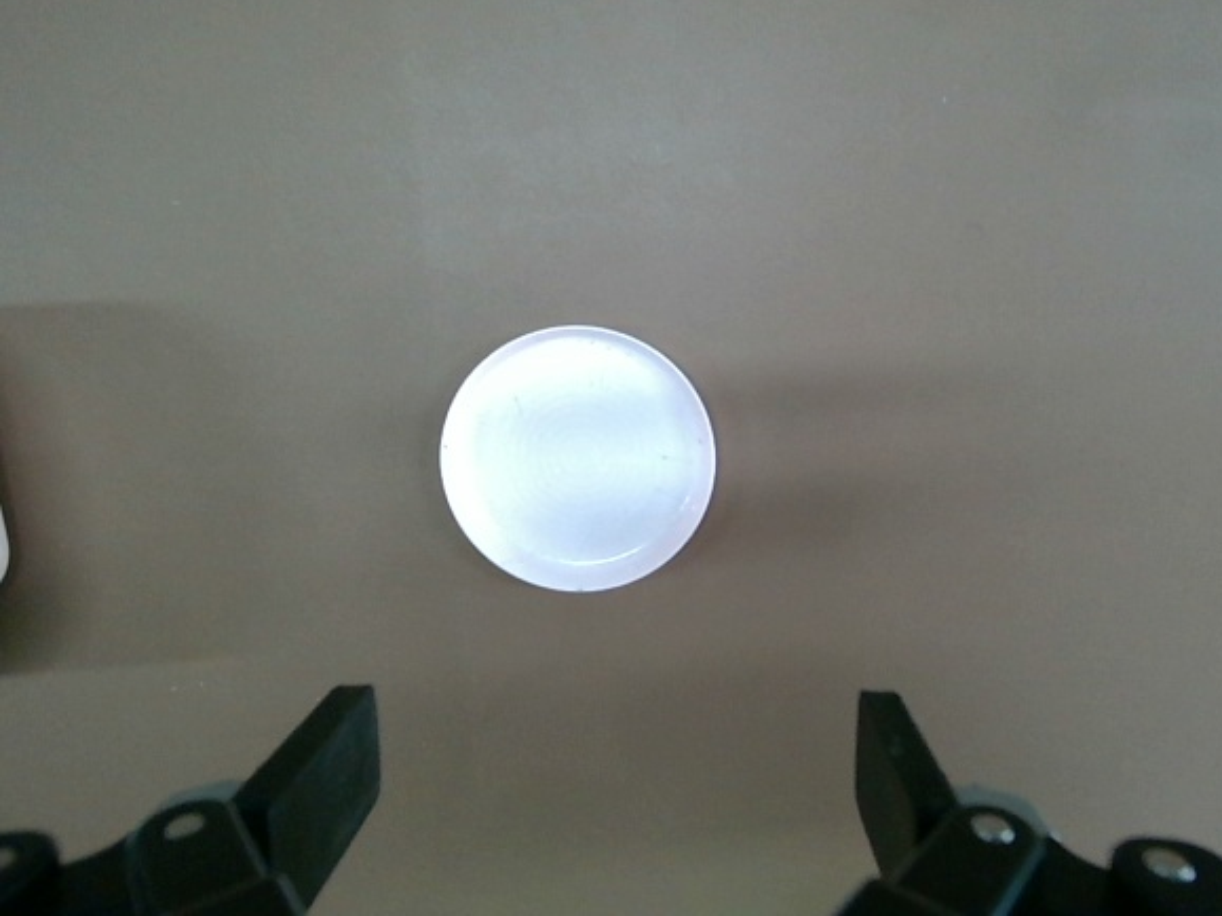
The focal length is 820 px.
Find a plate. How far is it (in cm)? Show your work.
Location: (579, 456)
Edges: (442, 458), (714, 458)
Size in pixels = 714 - 442 = 272 px
Physical size ≈ 18.5 cm
Distance = focal length * physical size / size in pixels = 820 * 18.5 / 272 = 55.8 cm
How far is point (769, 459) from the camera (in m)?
0.575
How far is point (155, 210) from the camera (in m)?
0.529
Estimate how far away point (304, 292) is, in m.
0.543
